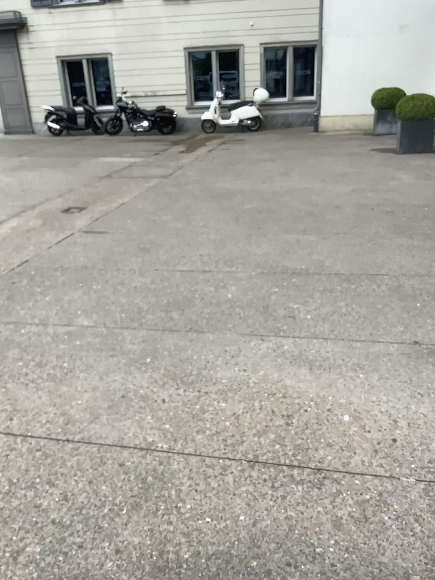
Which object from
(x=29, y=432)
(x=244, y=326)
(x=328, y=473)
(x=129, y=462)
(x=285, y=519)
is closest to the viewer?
(x=285, y=519)

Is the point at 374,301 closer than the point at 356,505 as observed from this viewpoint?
No

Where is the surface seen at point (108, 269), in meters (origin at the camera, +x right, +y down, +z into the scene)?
(-0.98, -0.13, 4.43)

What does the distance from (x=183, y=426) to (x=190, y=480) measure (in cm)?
35

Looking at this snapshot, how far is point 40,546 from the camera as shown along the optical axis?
1.78 meters

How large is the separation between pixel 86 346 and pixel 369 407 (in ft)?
5.82

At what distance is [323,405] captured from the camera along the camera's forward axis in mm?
2420

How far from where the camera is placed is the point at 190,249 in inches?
189

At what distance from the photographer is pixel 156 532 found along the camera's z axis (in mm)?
1796

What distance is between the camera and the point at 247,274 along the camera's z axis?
4133 millimetres

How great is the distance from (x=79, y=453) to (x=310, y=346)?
147 cm

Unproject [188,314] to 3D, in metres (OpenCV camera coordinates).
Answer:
(-0.20, 0.22, 3.47)

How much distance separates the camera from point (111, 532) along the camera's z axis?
5.94 feet

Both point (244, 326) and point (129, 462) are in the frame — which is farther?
point (244, 326)

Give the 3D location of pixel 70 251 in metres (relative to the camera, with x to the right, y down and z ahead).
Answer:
(-1.50, -0.33, 4.97)

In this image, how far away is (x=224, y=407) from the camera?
8.05ft

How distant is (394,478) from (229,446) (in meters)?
0.70

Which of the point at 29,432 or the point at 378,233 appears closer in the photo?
the point at 29,432

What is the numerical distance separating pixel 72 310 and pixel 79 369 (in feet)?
2.89

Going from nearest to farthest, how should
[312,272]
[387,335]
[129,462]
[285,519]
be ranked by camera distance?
[285,519] → [129,462] → [387,335] → [312,272]

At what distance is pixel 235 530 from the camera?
5.84ft

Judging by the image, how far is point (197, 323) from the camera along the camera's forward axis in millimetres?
3332

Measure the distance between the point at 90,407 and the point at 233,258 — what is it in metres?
2.32
